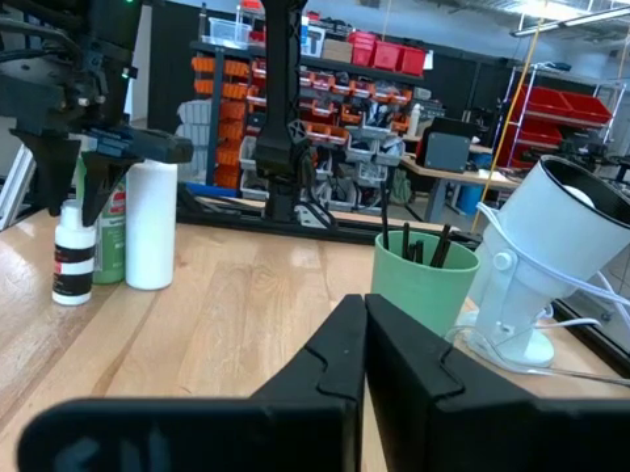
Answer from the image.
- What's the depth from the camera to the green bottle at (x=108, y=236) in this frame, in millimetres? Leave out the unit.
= 434
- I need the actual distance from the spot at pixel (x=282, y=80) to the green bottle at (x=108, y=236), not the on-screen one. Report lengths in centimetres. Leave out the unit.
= 31.6
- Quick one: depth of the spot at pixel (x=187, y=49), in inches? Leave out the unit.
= 133.7
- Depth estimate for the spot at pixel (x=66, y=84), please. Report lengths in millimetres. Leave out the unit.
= 308
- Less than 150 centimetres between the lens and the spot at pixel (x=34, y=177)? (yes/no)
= yes
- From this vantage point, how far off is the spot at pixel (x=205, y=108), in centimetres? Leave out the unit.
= 247.3
